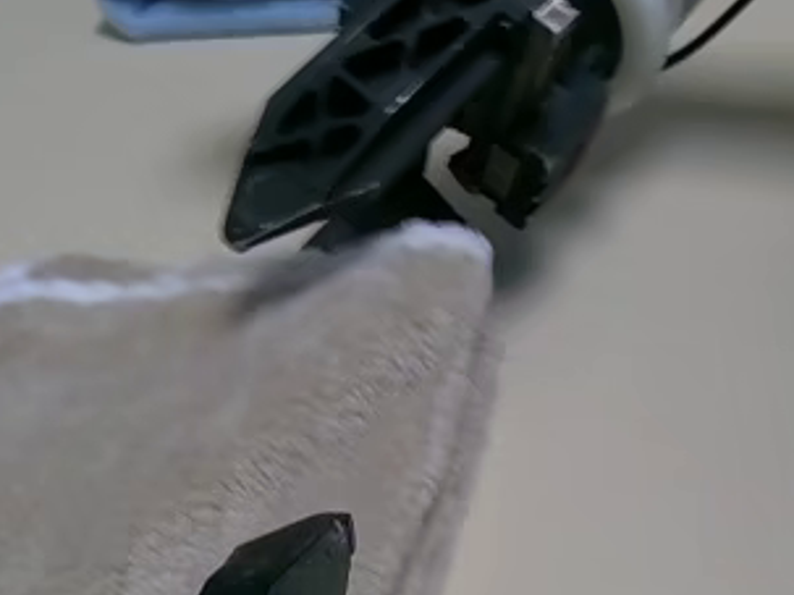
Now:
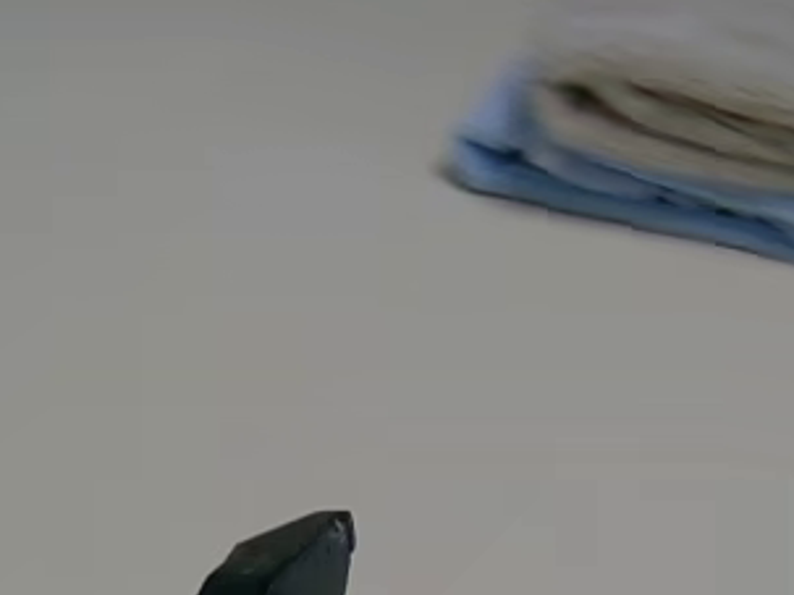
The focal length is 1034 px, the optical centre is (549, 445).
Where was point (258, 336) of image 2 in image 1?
out of view
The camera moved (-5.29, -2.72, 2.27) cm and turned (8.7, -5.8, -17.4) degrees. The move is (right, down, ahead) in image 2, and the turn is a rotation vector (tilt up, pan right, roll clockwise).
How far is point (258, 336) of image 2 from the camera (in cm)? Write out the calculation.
Match in image 1: out of view, so can't triangulate
Depth ≈ 34.0 cm
